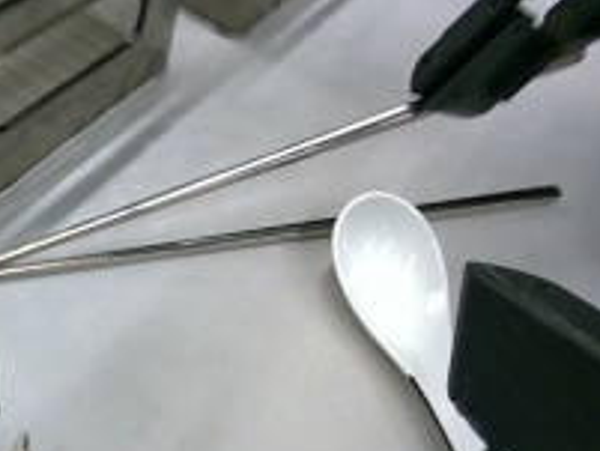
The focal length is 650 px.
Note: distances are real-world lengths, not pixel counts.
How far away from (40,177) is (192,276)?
69 millimetres

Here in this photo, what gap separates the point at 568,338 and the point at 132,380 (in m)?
0.14

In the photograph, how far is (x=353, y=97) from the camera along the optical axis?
320mm

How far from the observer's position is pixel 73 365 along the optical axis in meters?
0.19

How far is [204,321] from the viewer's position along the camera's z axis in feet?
0.70

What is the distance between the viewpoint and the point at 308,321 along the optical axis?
9.01 inches

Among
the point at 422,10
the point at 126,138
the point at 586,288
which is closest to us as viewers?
the point at 126,138

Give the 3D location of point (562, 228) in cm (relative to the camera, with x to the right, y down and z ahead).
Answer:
(10.9, 0.2, 30.2)

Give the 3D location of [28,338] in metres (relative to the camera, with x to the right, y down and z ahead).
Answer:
(-0.084, 0.035, 0.190)

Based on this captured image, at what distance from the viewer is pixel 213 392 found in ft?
0.66

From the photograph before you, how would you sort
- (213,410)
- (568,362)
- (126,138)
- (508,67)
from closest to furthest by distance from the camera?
(568,362) < (213,410) < (508,67) < (126,138)

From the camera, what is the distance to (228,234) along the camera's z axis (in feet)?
0.79

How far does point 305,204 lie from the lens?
26.4 centimetres

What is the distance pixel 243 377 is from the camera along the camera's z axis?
20.6cm

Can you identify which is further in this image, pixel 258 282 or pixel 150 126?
pixel 150 126

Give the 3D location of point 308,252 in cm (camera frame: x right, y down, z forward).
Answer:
(0.2, 1.0, 24.9)

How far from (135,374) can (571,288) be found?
0.18 m

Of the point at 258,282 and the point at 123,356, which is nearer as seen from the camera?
the point at 123,356

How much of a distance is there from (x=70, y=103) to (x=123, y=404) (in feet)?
0.37

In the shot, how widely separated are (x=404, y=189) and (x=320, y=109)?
55mm

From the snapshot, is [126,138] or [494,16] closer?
[494,16]

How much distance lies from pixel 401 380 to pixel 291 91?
14.6 cm

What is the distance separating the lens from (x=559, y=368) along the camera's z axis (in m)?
0.09
